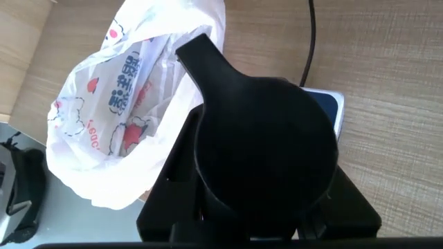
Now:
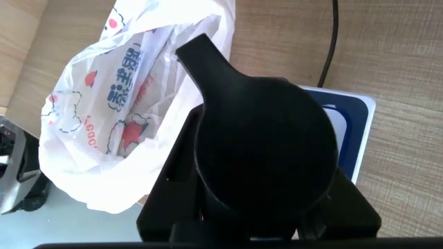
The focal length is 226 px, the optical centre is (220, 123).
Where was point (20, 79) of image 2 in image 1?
[23, 88]
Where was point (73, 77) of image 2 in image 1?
[76, 84]
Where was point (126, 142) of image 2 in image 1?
[127, 144]
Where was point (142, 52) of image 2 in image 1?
[140, 59]
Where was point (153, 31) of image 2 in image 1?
[150, 40]
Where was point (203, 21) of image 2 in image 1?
[196, 29]
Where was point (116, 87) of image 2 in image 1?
[117, 92]
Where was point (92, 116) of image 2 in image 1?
[94, 120]
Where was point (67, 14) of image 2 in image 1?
[68, 25]
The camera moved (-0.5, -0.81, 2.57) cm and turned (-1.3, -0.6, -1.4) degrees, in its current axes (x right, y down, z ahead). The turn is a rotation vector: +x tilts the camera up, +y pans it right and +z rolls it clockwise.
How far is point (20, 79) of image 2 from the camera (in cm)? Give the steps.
Match in image 1: (23, 88)
Lens distortion: small
Without the rotation = (23, 88) rotated by (1.3, 0.6, 1.4) degrees = (27, 78)
Shift in x = 27 − 20 = 7 px, too small to triangulate
Estimated depth ≈ 54.6 cm
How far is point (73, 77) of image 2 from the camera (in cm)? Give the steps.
Match in image 1: (76, 84)
Lens distortion: small
Without the rotation = (76, 84) rotated by (1.3, 0.6, 1.4) degrees = (80, 75)
Shift in x = 80 − 73 = 7 px, too small to triangulate
Estimated depth ≈ 36.1 cm
